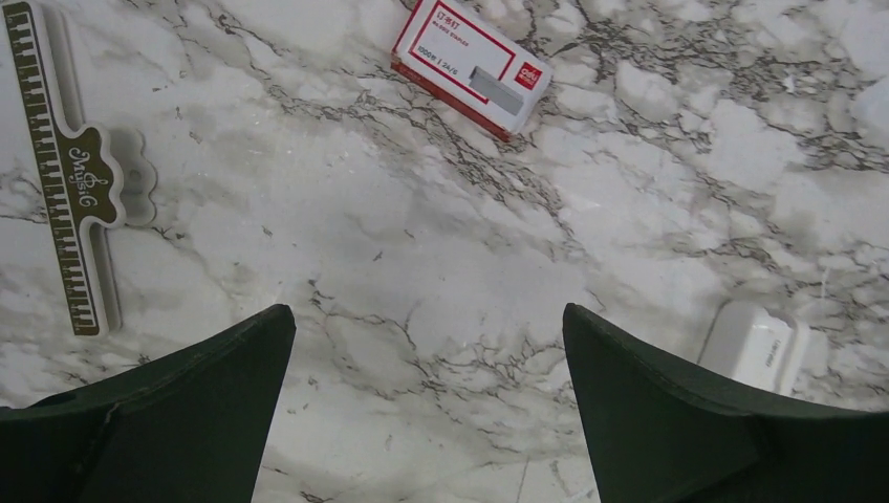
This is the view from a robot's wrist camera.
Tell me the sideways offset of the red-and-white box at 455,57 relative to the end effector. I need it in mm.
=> 11 mm right.
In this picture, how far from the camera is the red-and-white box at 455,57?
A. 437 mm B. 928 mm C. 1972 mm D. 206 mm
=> D
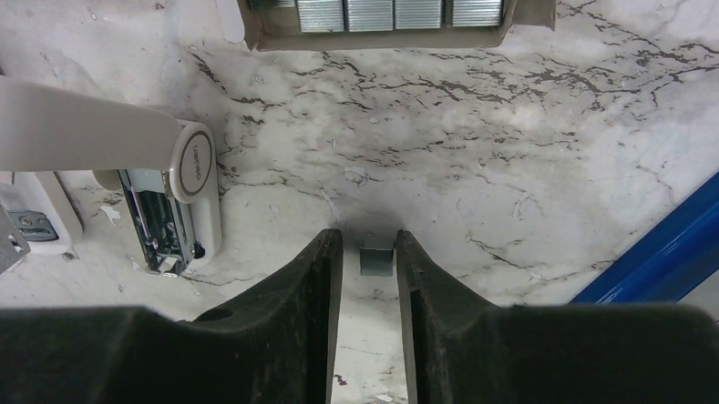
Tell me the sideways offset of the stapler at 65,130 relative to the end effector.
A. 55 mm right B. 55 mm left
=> B
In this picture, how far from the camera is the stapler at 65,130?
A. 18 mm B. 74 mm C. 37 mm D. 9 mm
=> B
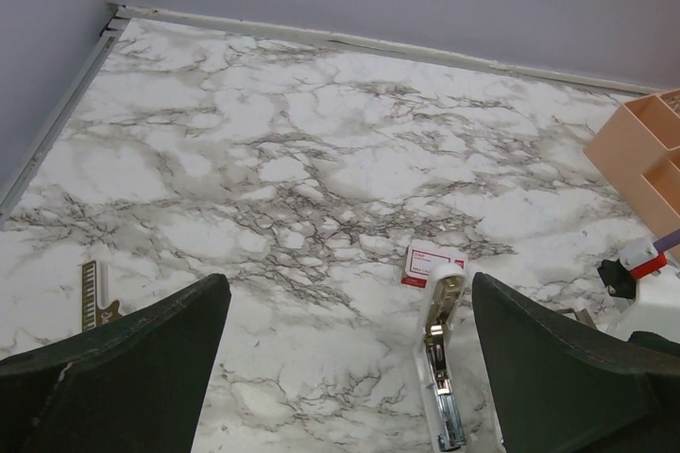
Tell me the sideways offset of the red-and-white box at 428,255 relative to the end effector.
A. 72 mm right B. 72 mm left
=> A
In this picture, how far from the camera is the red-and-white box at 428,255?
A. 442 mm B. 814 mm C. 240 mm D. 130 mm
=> A
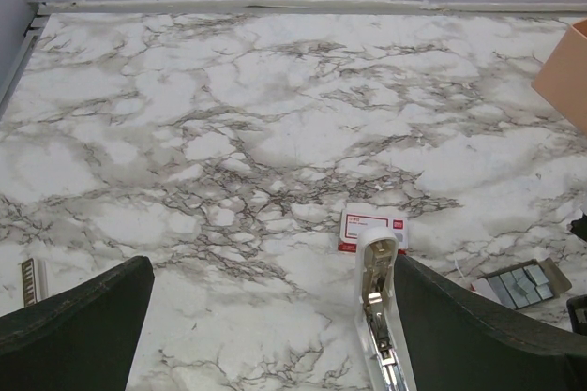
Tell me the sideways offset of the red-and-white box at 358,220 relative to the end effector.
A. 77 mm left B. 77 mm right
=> B
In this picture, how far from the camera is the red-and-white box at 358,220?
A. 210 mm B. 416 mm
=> B
